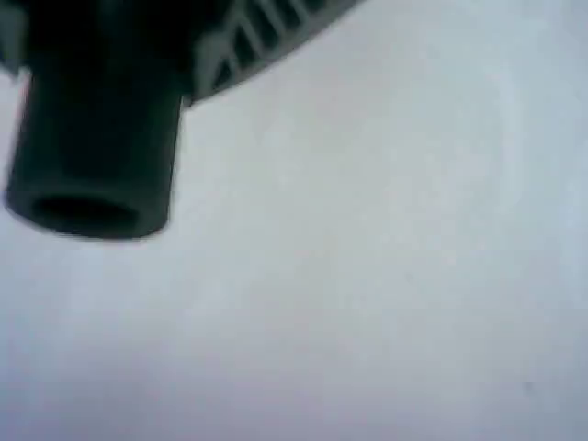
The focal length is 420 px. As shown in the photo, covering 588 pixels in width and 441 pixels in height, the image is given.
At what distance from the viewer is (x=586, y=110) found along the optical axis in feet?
0.550

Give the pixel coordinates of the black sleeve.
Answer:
(91, 175)
